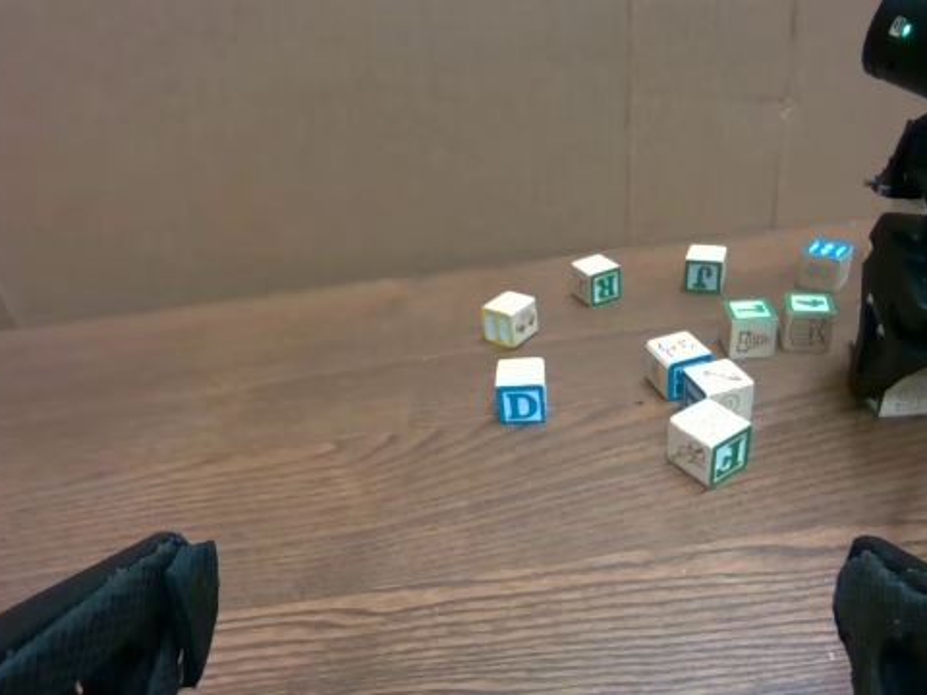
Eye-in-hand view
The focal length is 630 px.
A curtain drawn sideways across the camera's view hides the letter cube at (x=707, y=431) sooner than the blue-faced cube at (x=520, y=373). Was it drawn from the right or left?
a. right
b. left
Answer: a
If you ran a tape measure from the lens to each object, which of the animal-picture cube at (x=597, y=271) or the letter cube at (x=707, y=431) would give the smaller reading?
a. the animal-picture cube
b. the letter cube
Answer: b
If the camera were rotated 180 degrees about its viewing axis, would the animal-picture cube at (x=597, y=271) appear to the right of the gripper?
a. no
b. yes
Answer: a
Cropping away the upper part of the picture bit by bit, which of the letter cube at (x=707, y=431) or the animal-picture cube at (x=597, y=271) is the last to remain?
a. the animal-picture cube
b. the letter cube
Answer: b
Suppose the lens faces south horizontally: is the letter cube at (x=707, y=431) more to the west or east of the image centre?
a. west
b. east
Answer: a
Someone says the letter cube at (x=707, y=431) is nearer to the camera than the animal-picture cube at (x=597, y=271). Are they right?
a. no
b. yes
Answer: b
